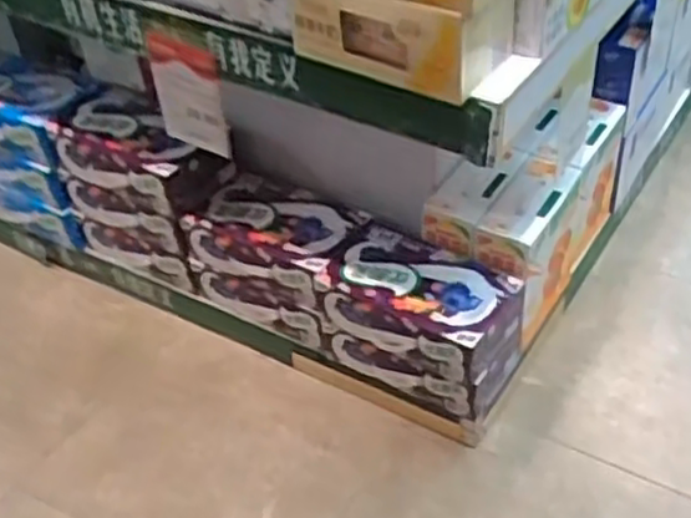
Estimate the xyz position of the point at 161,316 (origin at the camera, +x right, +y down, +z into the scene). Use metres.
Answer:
(-0.400, 0.129, 1.911)

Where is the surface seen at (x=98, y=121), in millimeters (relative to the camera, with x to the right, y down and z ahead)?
(-495, -276, 1818)

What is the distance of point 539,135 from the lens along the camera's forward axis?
5.519ft

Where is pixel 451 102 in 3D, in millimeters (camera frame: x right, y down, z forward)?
(144, -211, 1162)

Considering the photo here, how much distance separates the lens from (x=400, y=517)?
5.051 feet

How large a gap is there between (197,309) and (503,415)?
0.697 m

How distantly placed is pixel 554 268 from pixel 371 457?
1.697ft

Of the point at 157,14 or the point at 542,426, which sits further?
the point at 542,426

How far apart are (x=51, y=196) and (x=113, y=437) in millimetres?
558

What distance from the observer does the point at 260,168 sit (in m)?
1.788

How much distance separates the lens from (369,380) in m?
1.683

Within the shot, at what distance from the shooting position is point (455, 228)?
5.093 ft

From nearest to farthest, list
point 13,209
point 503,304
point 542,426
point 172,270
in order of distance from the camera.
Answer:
point 503,304, point 542,426, point 172,270, point 13,209

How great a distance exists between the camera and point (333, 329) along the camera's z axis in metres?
1.644

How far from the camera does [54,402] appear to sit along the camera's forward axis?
1.774 m

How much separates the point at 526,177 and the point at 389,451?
0.596 meters

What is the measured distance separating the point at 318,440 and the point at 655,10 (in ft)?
3.557

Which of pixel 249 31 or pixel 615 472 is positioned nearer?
pixel 249 31

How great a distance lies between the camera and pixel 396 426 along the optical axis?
1.727m

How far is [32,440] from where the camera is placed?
5.641ft

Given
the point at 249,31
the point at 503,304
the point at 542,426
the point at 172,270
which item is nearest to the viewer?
the point at 249,31

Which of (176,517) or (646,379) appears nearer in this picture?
(176,517)

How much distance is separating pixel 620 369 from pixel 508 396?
0.269 meters
